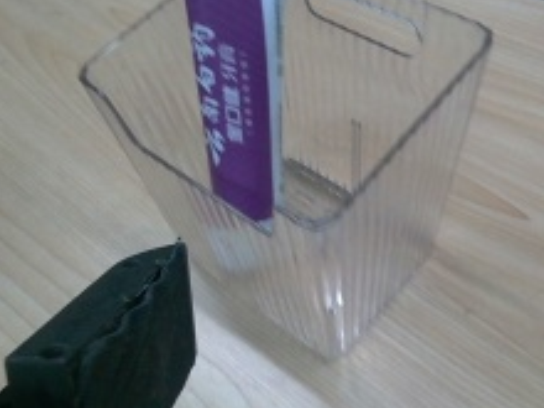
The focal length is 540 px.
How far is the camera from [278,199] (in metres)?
0.236

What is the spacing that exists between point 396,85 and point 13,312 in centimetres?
20.0

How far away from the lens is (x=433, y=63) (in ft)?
0.617

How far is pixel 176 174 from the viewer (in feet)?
0.600

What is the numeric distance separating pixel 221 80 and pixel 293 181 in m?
0.092

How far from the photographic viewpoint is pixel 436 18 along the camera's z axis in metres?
0.177

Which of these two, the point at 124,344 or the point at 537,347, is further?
the point at 537,347

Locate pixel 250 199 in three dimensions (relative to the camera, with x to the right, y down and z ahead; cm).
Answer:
(-0.8, -0.2, 22.9)

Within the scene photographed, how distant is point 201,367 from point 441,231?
129mm

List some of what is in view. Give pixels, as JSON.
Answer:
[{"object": "clear ribbed plastic container", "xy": [382, 189]}]

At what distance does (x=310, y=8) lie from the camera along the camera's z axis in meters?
0.220

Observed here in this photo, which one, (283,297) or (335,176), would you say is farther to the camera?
(335,176)

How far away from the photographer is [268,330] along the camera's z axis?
23.9 cm

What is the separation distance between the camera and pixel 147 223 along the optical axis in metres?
0.287

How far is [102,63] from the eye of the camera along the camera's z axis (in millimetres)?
196

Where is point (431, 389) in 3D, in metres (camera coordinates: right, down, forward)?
(0.065, 0.076, 0.210)

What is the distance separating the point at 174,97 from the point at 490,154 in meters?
0.169

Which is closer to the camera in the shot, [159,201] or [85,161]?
[159,201]
